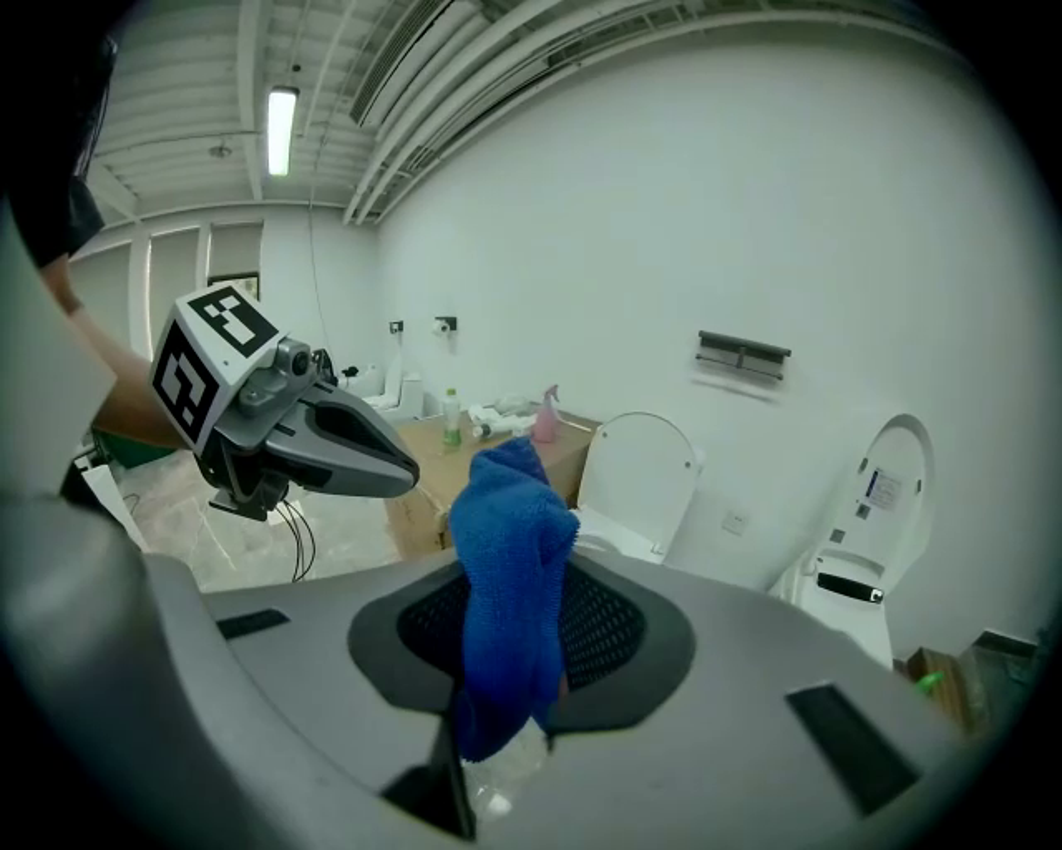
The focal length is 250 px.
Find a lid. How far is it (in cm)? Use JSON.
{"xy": [639, 468], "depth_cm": 78.0}
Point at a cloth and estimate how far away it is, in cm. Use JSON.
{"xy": [506, 581], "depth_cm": 7.3}
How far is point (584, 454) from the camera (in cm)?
92.1
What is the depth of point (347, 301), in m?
2.817
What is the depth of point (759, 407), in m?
0.685
